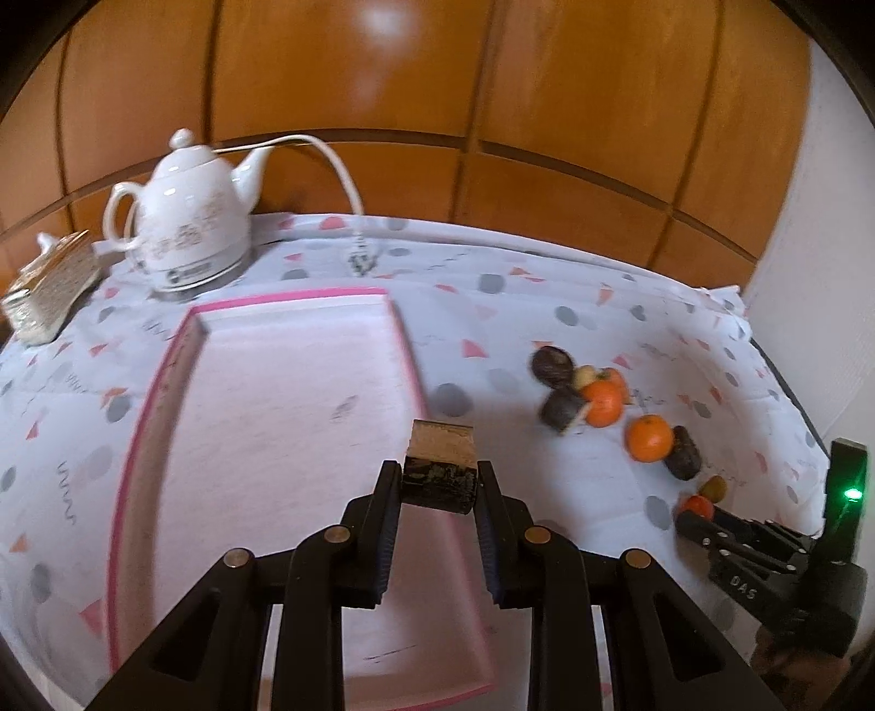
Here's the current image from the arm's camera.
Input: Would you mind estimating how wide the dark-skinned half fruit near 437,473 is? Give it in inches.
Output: Approx. 1.0 inches.
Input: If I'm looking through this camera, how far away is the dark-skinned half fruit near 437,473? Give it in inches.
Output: Approx. 4.3 inches.
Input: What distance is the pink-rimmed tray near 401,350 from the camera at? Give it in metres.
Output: Approx. 0.237 metres.
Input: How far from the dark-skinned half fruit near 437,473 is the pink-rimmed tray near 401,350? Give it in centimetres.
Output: Approx. 14.0 centimetres.
